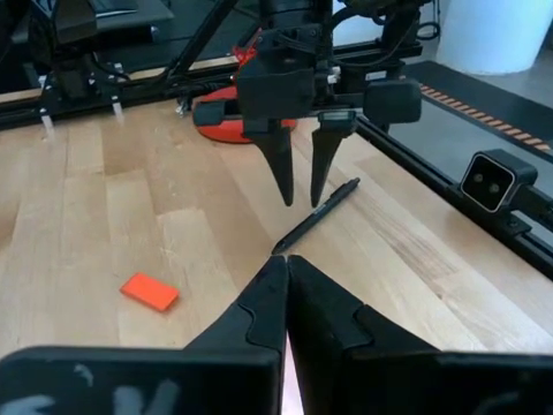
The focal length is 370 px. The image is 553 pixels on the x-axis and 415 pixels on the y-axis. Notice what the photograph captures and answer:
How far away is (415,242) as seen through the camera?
13.64 inches

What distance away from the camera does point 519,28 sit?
8.620 ft

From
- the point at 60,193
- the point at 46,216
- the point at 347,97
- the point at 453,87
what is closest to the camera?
the point at 347,97

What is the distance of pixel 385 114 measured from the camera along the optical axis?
0.928ft

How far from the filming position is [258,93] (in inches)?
10.25

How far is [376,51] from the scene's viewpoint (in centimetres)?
73.1

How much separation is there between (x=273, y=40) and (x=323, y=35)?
3.8 centimetres

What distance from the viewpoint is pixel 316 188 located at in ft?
1.087

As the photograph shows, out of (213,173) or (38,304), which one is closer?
(38,304)

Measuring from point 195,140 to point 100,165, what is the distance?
12.7cm

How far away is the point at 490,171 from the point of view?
35.9 centimetres

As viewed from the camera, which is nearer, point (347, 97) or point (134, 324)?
point (134, 324)

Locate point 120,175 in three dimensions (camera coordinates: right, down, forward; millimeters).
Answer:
(-187, -38, 433)

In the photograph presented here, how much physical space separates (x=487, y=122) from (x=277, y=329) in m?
2.506

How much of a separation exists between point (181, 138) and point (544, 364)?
50.4 centimetres

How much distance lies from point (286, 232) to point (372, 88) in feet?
0.481

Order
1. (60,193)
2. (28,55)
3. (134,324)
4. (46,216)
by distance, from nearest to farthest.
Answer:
(134,324), (46,216), (60,193), (28,55)

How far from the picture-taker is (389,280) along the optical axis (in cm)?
30.9

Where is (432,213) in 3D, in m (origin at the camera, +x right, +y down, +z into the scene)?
(0.153, 0.006, 0.381)

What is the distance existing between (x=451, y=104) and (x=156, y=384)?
272.1 cm

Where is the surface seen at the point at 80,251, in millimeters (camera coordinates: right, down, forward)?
(-183, 41, 331)

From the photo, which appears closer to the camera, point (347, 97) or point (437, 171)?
point (347, 97)

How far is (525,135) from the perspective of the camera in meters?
2.092
